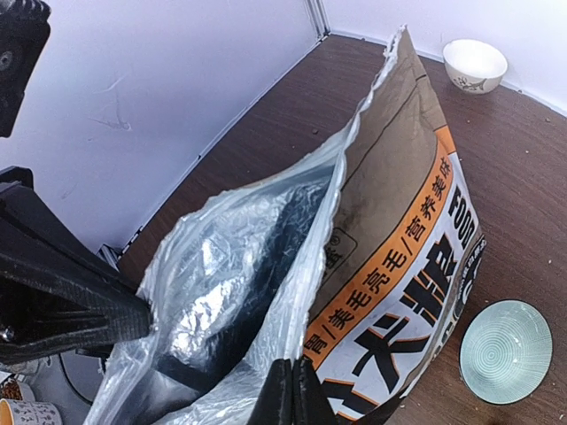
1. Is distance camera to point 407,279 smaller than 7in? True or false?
true
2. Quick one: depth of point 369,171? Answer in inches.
about 4.6in
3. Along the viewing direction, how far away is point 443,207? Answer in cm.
about 13.7cm
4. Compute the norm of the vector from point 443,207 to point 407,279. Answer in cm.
about 4.1cm
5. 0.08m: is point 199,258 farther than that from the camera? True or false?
true
